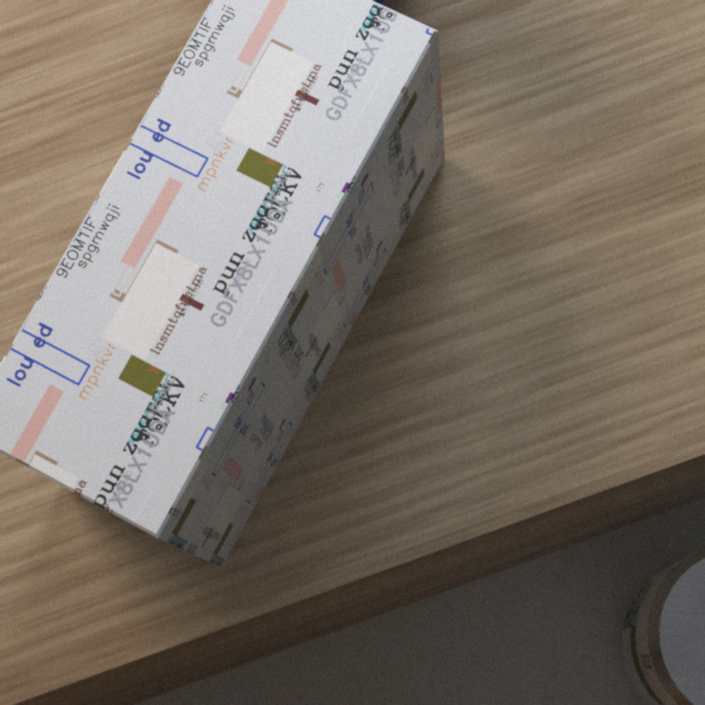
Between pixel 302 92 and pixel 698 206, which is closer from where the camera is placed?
pixel 302 92

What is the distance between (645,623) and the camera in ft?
1.906

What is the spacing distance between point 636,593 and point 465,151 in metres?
0.265

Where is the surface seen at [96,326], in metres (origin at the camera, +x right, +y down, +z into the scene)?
(-0.068, -0.007, 0.396)

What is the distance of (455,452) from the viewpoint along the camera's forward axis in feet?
1.585

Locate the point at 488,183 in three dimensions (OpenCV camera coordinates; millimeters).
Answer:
(46, -57, 502)

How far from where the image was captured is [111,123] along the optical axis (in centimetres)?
51.7

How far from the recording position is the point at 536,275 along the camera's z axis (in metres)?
0.494

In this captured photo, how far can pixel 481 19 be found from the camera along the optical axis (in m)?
0.515

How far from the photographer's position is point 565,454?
0.480 m

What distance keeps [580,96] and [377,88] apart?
12.5cm

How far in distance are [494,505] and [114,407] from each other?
0.470 ft

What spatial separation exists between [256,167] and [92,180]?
129mm

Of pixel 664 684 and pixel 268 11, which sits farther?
pixel 664 684

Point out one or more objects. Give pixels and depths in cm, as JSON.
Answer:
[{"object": "box", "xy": [225, 264], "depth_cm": 39.7}]

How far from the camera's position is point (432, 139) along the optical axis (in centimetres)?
47.1

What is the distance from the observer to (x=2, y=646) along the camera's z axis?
1.579 feet

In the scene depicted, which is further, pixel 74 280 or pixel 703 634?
pixel 703 634
